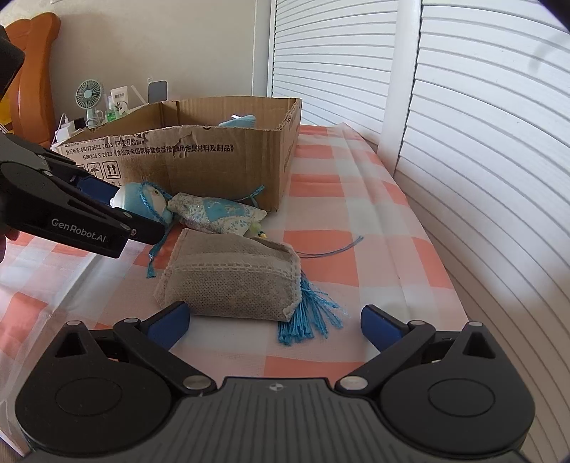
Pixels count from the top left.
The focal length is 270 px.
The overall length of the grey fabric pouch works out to 8 centimeters.
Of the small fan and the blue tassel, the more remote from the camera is the small fan.
